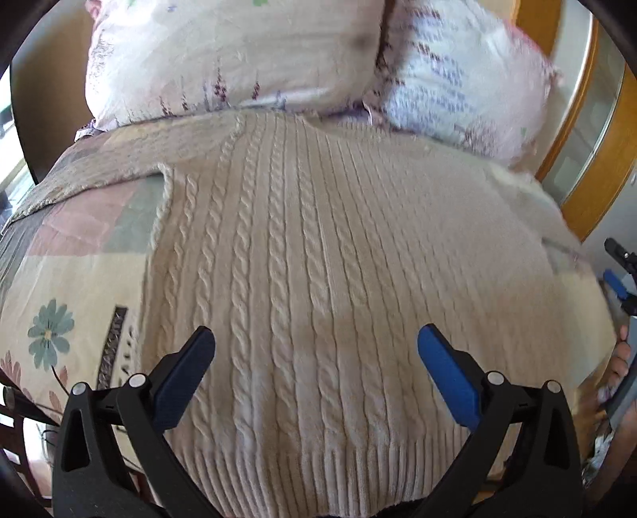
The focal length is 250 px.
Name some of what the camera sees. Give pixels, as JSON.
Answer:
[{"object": "bed", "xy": [76, 286]}]

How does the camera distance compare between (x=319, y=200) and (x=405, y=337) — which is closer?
(x=405, y=337)

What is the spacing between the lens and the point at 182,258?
15.3 centimetres

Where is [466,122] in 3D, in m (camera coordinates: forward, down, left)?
(0.350, -0.267, -0.290)

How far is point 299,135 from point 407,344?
28.6 cm

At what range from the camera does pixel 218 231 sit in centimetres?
17.2

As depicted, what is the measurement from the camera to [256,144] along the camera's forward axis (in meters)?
0.264

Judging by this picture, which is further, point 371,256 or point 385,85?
point 385,85

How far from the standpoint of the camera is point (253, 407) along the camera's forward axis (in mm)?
109

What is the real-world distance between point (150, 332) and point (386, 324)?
0.482 ft

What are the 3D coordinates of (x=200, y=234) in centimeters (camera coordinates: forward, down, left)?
(16.6, -2.0, 8.5)

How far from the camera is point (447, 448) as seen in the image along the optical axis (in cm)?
10.3

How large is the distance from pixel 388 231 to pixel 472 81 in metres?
0.380

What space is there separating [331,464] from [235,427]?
0.053m

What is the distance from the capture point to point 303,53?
260 mm

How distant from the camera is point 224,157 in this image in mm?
237

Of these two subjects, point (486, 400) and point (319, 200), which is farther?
point (319, 200)

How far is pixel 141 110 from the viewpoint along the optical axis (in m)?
0.272
